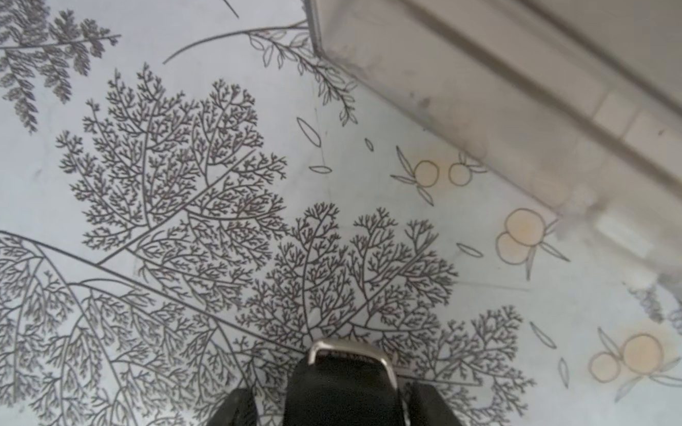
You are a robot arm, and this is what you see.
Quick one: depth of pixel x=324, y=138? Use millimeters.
~90 mm.
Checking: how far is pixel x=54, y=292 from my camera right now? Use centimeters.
~9.1 cm.
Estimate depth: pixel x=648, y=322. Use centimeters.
~9.6 cm.
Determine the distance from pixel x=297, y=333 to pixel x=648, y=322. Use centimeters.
~9.4 cm.
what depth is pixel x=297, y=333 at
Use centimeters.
~9.3 cm.
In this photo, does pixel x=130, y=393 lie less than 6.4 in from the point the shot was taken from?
Yes.
